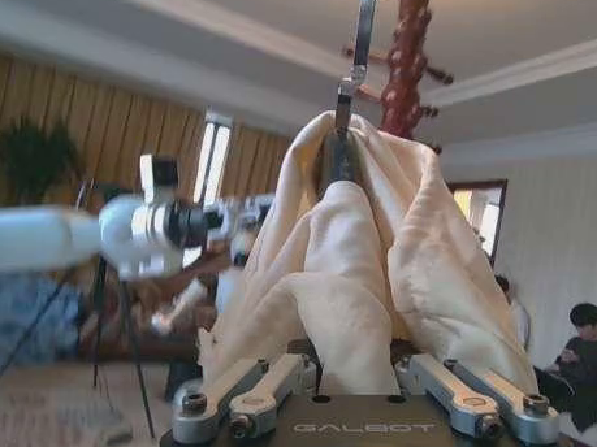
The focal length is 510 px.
[INFO] the surface at [459, 95] range from camera: 4.04 meters
[INFO] measured depth of the surface at [37, 83]: 4.23 meters
[INFO] distance camera to the surface at [106, 335]: 3.57 meters
